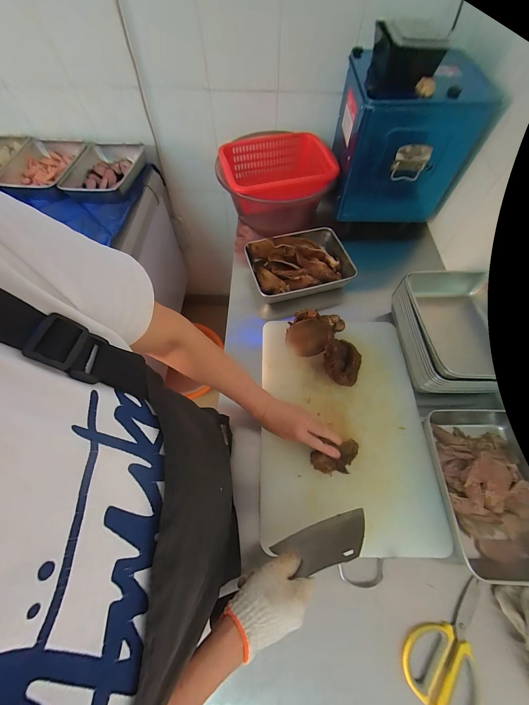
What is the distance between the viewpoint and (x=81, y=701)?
0.357ft

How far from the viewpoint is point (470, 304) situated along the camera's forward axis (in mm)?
573

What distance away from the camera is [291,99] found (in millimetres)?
791

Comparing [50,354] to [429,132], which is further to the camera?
[429,132]

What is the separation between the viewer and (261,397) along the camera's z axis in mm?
462

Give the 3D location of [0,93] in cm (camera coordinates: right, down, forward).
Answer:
(-81.4, -80.1, 80.4)

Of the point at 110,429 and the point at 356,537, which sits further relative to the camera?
the point at 356,537

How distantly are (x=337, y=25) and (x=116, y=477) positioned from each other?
3.349 ft

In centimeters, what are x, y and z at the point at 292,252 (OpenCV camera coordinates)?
(7.6, -26.8, 69.6)

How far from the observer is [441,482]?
0.467 m

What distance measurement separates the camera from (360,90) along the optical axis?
0.675 m

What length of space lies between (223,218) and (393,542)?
1193 millimetres

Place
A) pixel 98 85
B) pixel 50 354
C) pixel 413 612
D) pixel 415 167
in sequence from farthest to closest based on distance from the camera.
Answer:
pixel 98 85
pixel 415 167
pixel 413 612
pixel 50 354

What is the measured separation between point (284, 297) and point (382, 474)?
1.405 ft

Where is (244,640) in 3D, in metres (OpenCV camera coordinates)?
(-0.022, 0.319, 0.288)

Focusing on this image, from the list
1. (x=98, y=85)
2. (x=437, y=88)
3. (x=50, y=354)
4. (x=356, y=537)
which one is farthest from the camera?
(x=98, y=85)

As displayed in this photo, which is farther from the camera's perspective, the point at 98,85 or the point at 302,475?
the point at 98,85

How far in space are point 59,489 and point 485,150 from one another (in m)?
0.940

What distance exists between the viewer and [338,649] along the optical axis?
401mm

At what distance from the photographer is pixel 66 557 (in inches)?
4.57

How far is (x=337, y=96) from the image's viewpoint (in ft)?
2.464

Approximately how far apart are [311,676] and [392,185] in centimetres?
98.0

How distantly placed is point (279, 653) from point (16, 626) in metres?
0.476
